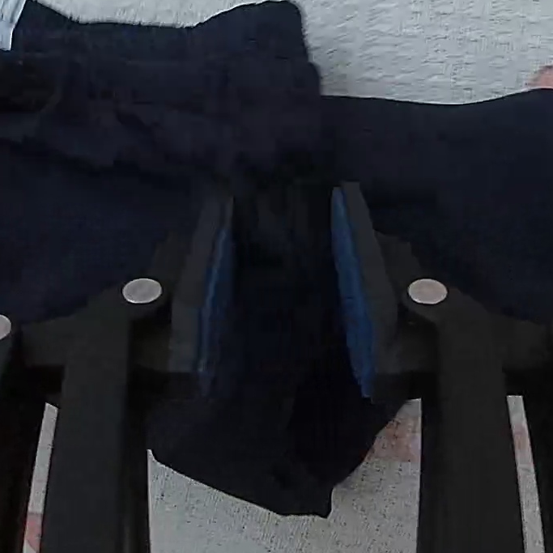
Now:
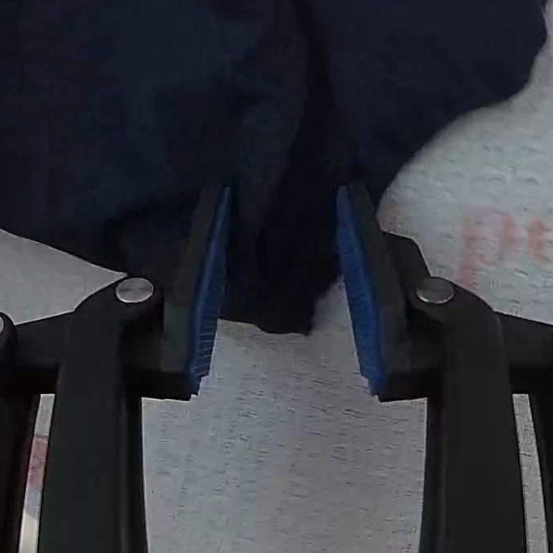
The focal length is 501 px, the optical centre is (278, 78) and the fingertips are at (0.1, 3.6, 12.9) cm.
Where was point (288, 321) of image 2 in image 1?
[305, 496]
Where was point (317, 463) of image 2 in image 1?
out of view
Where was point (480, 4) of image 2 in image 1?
[518, 243]
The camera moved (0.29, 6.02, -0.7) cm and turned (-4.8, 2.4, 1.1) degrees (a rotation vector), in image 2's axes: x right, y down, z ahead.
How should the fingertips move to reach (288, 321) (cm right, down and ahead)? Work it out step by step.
Match in image 1: (305, 496)
Lens distortion: too large to triangulate
Depth ≈ 13.6 cm
Right of the camera ≈ 0.3 cm
Down from the camera ≈ 7.2 cm
From the fingertips = (right, down, depth) - fingertips = (0.3, 7.2, 13.6) - (0.1, 3.6, 12.9) = (0.2, 3.6, 0.7) cm
Between the fingers? no
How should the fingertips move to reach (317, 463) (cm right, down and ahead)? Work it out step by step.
Match in image 1: out of view, so can't triangulate
Depth ≈ 12.5 cm
Right of the camera ≈ 1.3 cm
Down from the camera ≈ 12.4 cm
From the fingertips = (right, down, depth) - fingertips = (1.3, 12.4, 12.5) - (0.1, 3.6, 12.9) = (1.2, 8.8, -0.4) cm
Between the fingers? no
